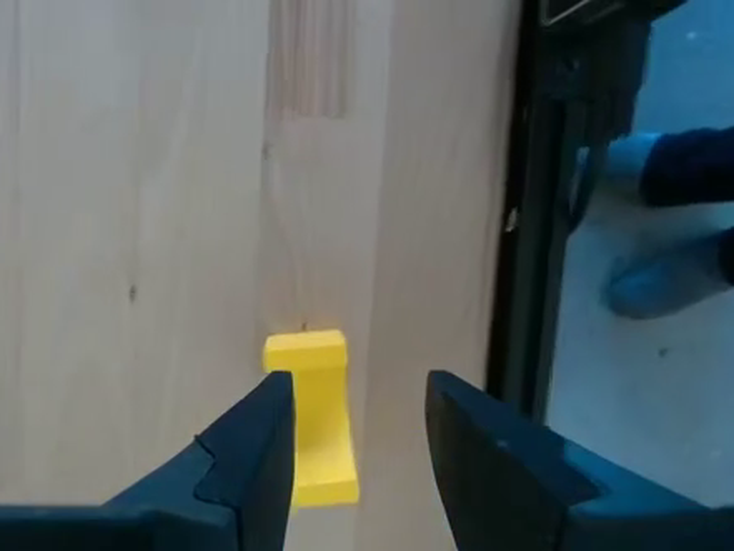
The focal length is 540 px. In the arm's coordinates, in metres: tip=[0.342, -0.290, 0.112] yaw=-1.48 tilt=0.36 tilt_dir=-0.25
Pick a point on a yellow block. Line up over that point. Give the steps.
Yellow block: at (315, 375)
Where the gripper would land: (299, 353)
Gap right in the image ≈ 0.006 m
Gap up in the image ≈ -0.009 m
Image right, in the arm's axes = (cos(yaw), sin(yaw)) = (cos(-1.48), sin(-1.48)) = (0.091, -0.996)
Image up, in the arm's axes = (-sin(yaw), cos(yaw)) = (0.996, 0.091)
Move = gap right × image right + gap up × image up = 0.006 × (0.091, -0.996) + (-0.009) × (0.996, 0.091) = (-0.008, -0.007) m
Target = tip + move = (0.342, -0.290) + (-0.008, -0.007) = (0.334, -0.297) m
Distance to move = √((-0.008)² + (-0.007)²) = 0.011 m
Lined up to begin with (within 0.02 m)? 0.011 < 0.02, so yes
